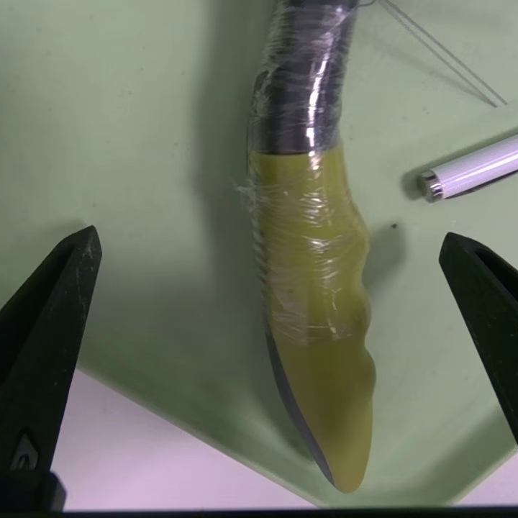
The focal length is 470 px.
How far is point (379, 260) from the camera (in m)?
0.140
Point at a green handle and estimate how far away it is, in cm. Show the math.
Position in the image: (317, 288)
Opposite edges: (269, 325), (369, 317)
Apparent size = √((369 − 269)² + (325 − 317)²) = 100 px
Physical size ≈ 2.6 cm
Distance from the camera = focal length × physical size ÷ apparent size = 470 × 2.6 ÷ 100 = 12.2 cm
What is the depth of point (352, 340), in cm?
12.0
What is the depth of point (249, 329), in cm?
14.6
